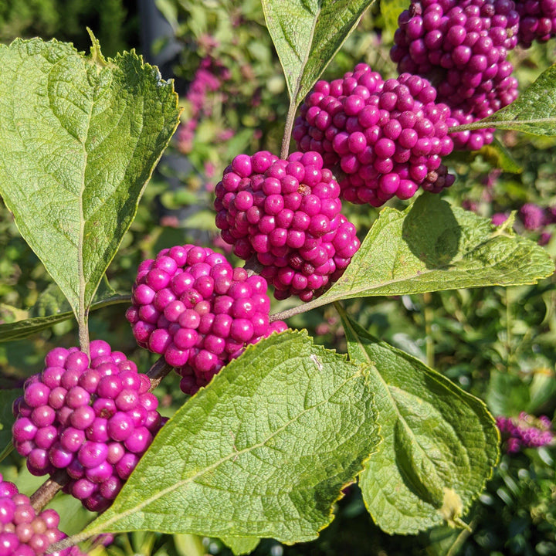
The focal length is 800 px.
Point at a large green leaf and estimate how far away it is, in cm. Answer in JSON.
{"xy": [255, 449], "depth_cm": 16.2}
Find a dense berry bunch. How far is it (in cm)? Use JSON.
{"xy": [86, 420], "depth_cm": 16.1}
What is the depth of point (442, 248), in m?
0.212
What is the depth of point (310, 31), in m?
0.205
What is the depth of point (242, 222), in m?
0.186
